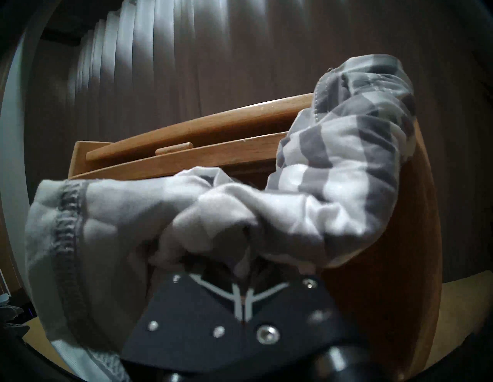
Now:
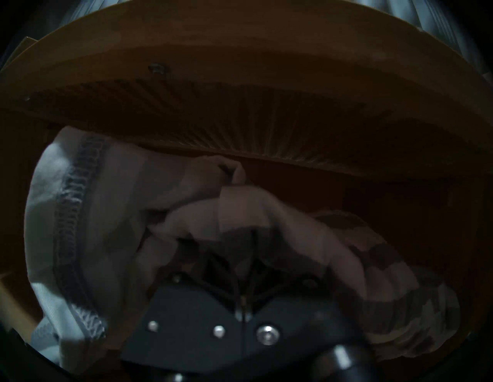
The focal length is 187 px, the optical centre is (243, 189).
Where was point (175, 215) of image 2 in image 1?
moved
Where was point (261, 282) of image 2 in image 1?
on the gripper
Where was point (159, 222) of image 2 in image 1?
moved
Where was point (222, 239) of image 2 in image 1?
moved
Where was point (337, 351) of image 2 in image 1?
on the gripper
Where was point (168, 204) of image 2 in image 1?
moved
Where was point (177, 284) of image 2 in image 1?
on the gripper
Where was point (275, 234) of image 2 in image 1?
moved
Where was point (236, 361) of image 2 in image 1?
on the gripper
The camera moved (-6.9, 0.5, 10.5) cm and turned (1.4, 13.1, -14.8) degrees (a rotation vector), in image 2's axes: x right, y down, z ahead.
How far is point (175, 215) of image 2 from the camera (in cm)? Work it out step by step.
Match in image 1: it moved, so can't triangulate
Depth: about 8.0 cm
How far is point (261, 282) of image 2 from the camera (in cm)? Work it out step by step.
Match in image 1: it moves with the camera, so can't triangulate
Depth: about 7.5 cm
